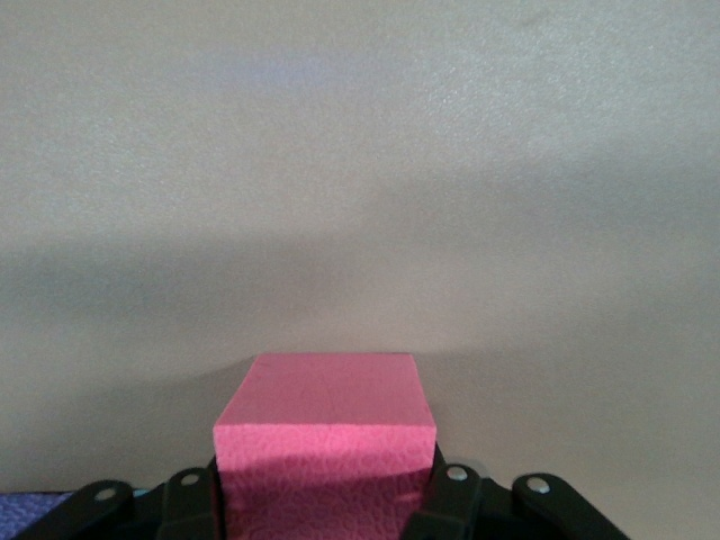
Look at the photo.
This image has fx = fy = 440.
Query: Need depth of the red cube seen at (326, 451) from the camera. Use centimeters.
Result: roughly 11.1 cm
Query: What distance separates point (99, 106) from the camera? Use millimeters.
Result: roughly 149 mm
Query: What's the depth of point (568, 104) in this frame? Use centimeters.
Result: roughly 15.4 cm
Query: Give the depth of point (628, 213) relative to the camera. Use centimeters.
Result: roughly 16.3 cm
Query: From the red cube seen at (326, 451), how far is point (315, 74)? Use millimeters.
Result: roughly 120 mm
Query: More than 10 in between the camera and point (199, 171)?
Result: no
